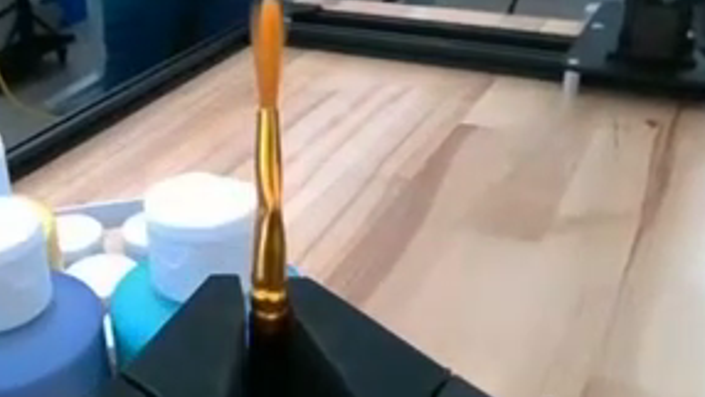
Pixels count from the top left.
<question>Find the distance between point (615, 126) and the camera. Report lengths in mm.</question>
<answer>641 mm.</answer>
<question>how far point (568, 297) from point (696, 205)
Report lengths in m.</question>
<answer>0.141 m.</answer>
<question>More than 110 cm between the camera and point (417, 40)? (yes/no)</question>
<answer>No.</answer>
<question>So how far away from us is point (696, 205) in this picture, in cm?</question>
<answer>53.6 cm.</answer>
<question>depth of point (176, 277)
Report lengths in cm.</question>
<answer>18.1 cm.</answer>
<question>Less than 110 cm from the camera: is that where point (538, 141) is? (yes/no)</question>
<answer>Yes.</answer>
